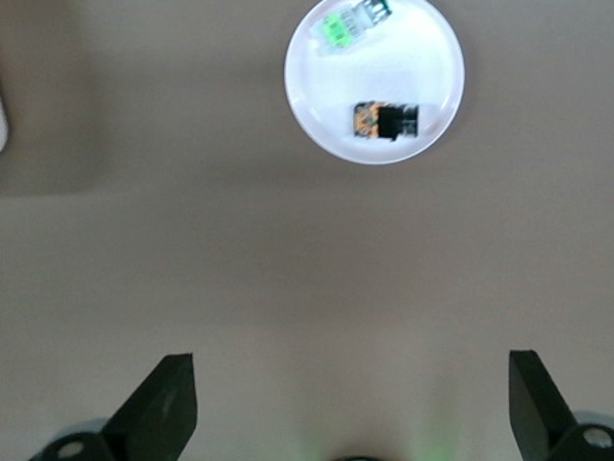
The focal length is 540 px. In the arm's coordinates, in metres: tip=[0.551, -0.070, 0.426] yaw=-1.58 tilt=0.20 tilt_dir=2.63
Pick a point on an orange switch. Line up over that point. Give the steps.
Orange switch: pixel (387, 120)
Going straight down, the gripper lands at: (409, 113)
Error right in the image: about -0.023 m
Error up in the image: about -0.006 m
Image right, in the arm's axes = (cos(yaw), sin(yaw)) = (cos(-1.58), sin(-1.58)) = (-0.009, -1.000)
Image up, in the arm's axes = (-sin(yaw), cos(yaw)) = (1.000, -0.009)
Move = error right * image right + error up * image up = -0.023 * (-0.009, -1.000) + (-0.006) * (1.000, -0.009) = (-0.006, 0.023) m
Goal = tip + move = (0.551, -0.070) + (-0.006, 0.023) = (0.545, -0.047) m
Length of the move = sqrt((-0.006)^2 + 0.023^2) = 0.024 m
Lined up to begin with (within 0.02 m)? 0.024 >= 0.02, so no
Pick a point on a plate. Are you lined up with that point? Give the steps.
Plate: pixel (427, 55)
Going straight down, the gripper lands at: (409, 113)
Error right in the image: about 0.017 m
Error up in the image: about 0.057 m
Image right, in the arm's axes = (cos(yaw), sin(yaw)) = (cos(-1.58), sin(-1.58)) = (-0.009, -1.000)
Image up, in the arm's axes = (-sin(yaw), cos(yaw)) = (1.000, -0.009)
Move = error right * image right + error up * image up = 0.017 * (-0.009, -1.000) + 0.057 * (1.000, -0.009) = (0.057, -0.018) m
Goal = tip + move = (0.551, -0.070) + (0.057, -0.018) = (0.608, -0.088) m
Length of the move = sqrt(0.057^2 + (-0.018)^2) = 0.060 m
Lined up (within 0.02 m)? 0.060 >= 0.02, so no
